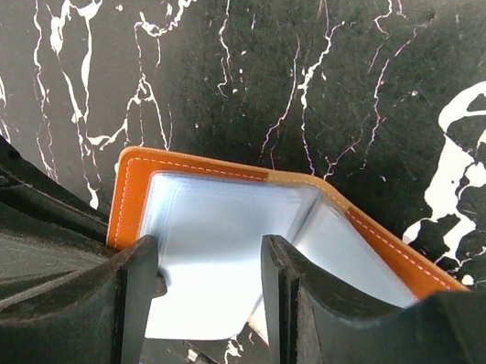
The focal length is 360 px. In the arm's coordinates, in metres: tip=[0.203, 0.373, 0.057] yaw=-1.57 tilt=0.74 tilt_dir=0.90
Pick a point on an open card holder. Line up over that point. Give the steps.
Open card holder: at (132, 173)
Where the gripper would land: (209, 240)
Error right in the picture ≈ -0.023 m
Error up in the picture ≈ 0.030 m
Picture right, in the arm's axes = (cos(yaw), sin(yaw)) = (cos(-1.57), sin(-1.57)) = (0.001, -1.000)
Picture up, in the arm's axes = (-sin(yaw), cos(yaw)) = (1.000, 0.001)
Move = error right × picture right + error up × picture up = -0.023 × (0.001, -1.000) + 0.030 × (1.000, 0.001) = (0.030, 0.023) m
Target = tip + move = (0.203, 0.373) + (0.030, 0.023) = (0.233, 0.396) m
Length of the move = √(0.030² + 0.023²) = 0.038 m
Lined up before moving (within 0.02 m)? 0.038 ≥ 0.02, so no
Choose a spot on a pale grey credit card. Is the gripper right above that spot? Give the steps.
Pale grey credit card: at (201, 298)
Where the gripper would land: (209, 240)
Error right in the picture ≈ -0.007 m
Error up in the picture ≈ -0.035 m
Picture right, in the arm's axes = (cos(yaw), sin(yaw)) = (cos(-1.57), sin(-1.57)) = (0.001, -1.000)
Picture up, in the arm's axes = (-sin(yaw), cos(yaw)) = (1.000, 0.001)
Move = error right × picture right + error up × picture up = -0.007 × (0.001, -1.000) + (-0.035) × (1.000, 0.001) = (-0.035, 0.007) m
Target = tip + move = (0.203, 0.373) + (-0.035, 0.007) = (0.168, 0.380) m
Length of the move = √((-0.035)² + 0.007²) = 0.036 m
Lined up (within 0.02 m)? 0.036 ≥ 0.02, so no
